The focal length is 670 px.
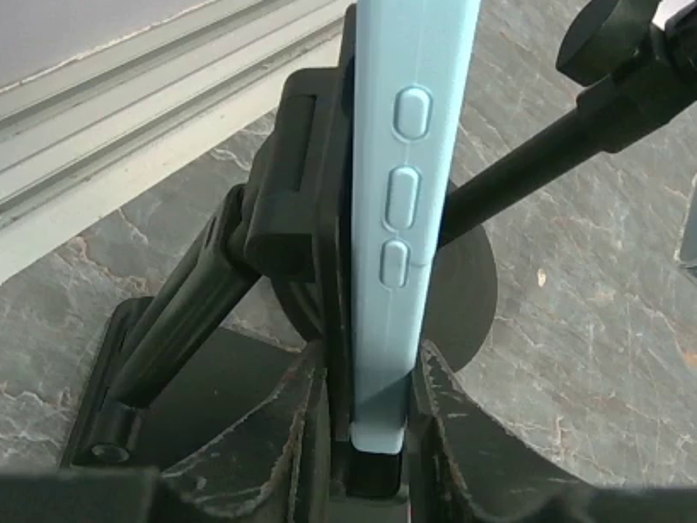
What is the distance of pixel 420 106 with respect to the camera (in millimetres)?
79

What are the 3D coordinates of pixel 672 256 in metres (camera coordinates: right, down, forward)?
(0.215, -0.003, 0.432)

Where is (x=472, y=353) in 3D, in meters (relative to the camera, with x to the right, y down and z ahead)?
(0.054, 0.040, 0.285)

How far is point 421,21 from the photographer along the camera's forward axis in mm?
71

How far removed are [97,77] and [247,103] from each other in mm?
69

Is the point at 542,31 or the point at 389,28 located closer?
the point at 389,28

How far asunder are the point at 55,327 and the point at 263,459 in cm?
15.1

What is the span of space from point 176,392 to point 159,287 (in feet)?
0.130

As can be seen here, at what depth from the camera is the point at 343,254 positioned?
0.105 meters

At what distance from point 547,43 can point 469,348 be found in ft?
0.874

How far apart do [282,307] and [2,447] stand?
10.4 centimetres

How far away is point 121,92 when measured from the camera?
299 mm

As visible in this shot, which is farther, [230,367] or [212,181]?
[212,181]

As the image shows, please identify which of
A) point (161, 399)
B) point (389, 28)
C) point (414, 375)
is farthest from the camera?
point (161, 399)

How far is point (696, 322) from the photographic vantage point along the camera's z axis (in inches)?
16.39

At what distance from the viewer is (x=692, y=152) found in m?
0.512

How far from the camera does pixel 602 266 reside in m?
0.384

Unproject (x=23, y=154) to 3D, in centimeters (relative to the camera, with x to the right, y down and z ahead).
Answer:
(-12.5, -4.1, 26.3)

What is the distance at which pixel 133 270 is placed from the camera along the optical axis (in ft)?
0.764

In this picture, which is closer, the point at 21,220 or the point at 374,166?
the point at 374,166

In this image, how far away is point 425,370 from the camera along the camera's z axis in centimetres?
12.2

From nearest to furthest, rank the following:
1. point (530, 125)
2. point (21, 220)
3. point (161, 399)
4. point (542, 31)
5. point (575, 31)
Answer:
point (575, 31), point (161, 399), point (21, 220), point (530, 125), point (542, 31)
